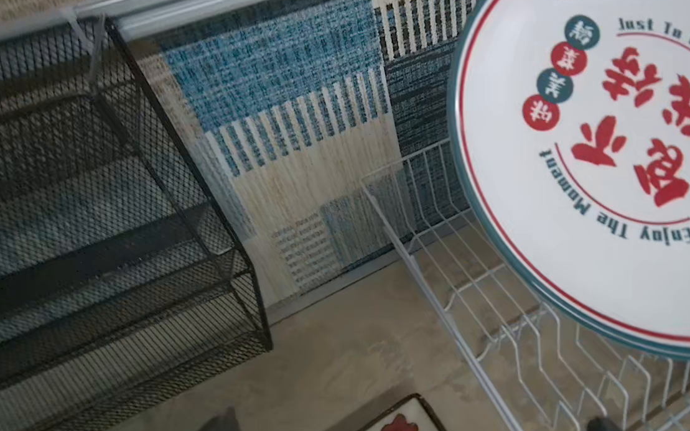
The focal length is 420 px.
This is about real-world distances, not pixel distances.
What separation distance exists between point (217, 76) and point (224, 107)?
3.1cm

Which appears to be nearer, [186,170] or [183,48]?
[183,48]

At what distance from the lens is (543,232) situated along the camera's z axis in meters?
0.171

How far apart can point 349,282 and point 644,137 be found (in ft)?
1.524

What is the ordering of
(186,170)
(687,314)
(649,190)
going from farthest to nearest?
(186,170)
(649,190)
(687,314)

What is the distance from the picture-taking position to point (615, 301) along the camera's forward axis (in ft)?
0.520

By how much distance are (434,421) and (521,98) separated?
31.7cm

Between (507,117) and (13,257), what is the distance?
0.518 m

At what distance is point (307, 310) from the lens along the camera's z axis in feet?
1.939

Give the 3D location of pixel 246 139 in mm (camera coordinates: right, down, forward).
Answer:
(-106, -82, 497)

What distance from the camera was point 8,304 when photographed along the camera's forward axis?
1.665 ft

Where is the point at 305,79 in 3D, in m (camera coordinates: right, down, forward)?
(-0.041, -0.142, 0.477)

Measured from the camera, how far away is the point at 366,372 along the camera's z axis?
49.9 cm

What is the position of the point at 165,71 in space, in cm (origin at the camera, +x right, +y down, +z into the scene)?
(-16.8, -13.1, 43.5)

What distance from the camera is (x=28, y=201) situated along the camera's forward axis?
18.45 inches

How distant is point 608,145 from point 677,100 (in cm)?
4.2

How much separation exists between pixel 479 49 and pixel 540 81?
0.034 meters

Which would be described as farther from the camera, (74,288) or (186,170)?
(74,288)

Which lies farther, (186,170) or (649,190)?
(186,170)

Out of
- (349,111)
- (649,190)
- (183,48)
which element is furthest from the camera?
(349,111)

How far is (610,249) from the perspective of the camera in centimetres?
16.5

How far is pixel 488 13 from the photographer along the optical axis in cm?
19.2

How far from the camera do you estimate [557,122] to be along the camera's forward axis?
186 millimetres
